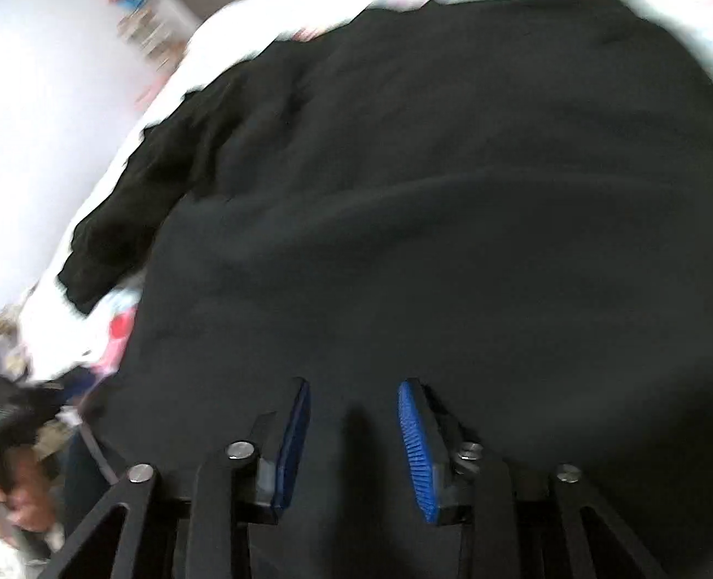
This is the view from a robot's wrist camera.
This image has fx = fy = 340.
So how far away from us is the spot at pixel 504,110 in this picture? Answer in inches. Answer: 6.2in
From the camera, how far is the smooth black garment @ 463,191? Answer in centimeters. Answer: 14.5cm
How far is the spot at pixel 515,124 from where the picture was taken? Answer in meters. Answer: 0.151m
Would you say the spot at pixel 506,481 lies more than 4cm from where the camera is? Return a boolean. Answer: true
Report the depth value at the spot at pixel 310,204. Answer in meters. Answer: 0.187m
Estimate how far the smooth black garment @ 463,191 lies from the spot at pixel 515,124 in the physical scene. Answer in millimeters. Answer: 58mm
